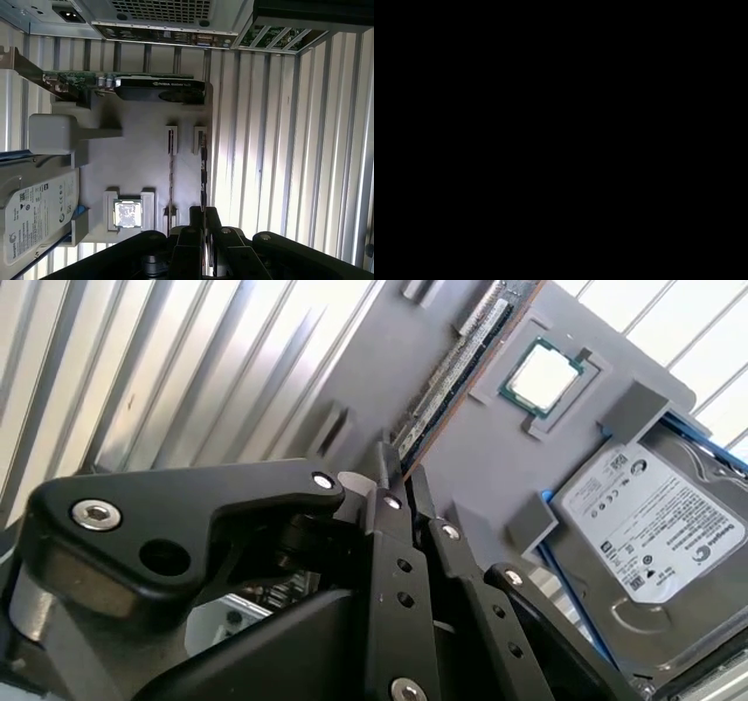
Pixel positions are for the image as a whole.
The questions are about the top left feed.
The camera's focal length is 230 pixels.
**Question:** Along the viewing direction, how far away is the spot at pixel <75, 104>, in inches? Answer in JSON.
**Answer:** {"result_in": 10.1}

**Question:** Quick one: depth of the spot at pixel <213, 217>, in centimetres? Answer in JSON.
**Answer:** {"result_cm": 14.4}

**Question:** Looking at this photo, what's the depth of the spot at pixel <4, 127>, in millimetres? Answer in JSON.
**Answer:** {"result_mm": 299}

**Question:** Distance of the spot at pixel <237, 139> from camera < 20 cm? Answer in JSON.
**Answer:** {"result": false}

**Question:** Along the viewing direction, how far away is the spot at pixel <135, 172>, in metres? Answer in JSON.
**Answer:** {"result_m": 0.299}

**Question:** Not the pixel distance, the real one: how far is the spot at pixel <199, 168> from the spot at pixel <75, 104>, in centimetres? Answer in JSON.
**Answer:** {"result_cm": 16.6}

